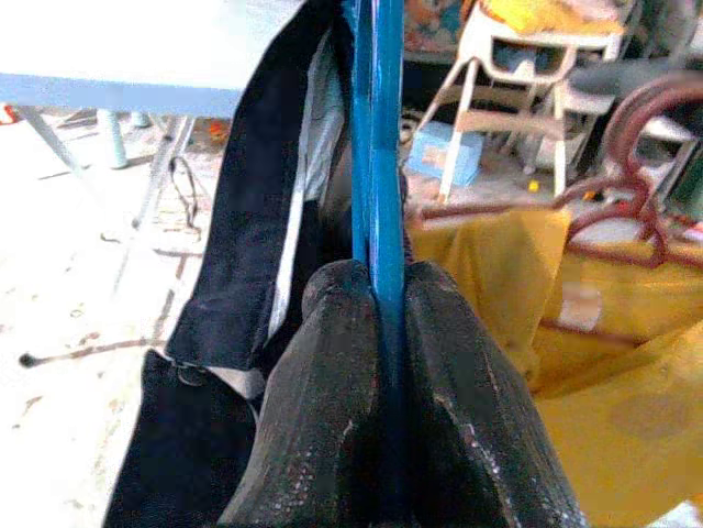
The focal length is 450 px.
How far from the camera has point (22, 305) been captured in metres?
1.17

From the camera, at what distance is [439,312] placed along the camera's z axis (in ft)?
0.24

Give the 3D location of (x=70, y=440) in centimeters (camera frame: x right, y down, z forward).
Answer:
(-57.5, 37.7, 91.9)

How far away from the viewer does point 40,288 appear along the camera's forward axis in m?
1.21

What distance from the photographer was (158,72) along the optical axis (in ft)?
1.94

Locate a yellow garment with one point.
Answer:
(516, 329)

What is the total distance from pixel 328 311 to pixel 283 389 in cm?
1.6

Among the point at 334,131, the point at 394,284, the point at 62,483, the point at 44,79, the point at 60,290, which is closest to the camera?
the point at 394,284

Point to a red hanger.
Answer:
[623, 139]

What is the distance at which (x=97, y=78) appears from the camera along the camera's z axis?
0.55 meters

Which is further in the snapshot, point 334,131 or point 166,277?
point 166,277

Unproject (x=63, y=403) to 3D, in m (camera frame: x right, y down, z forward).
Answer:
(-0.626, 0.317, 0.972)

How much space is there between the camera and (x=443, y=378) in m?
0.06

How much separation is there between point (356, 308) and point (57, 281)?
142.5 centimetres

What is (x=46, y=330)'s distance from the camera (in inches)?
43.70

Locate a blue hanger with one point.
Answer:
(375, 132)

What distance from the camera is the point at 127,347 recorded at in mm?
1093

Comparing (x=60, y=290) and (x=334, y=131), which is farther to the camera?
(x=60, y=290)

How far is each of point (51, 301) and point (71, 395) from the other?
321mm

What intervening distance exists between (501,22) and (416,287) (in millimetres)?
1616
